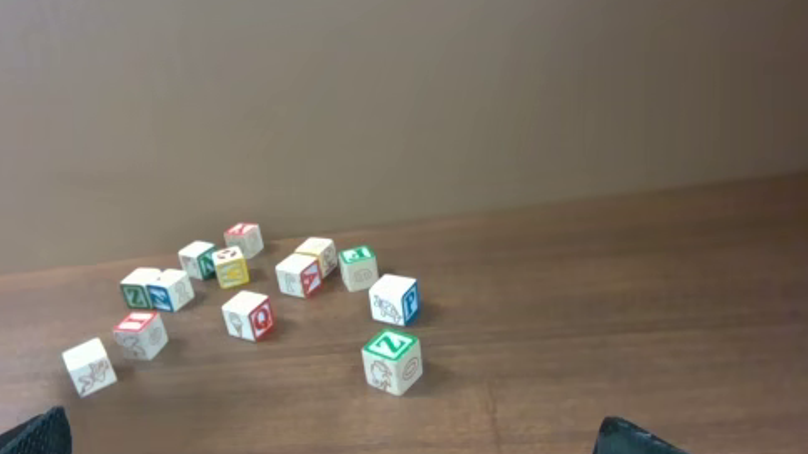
### If a strip of tape covers one side edge of the picture far enough to hide the pale cube @ [246, 311] but not the plain engraved cube @ [391, 351], which edge is it on: right or left?
Left

### To have a horizontal scan of the image reach the plain engraved cube @ [391, 351] before the pale cube @ [246, 311], should it begin at the right or left edge?
Right

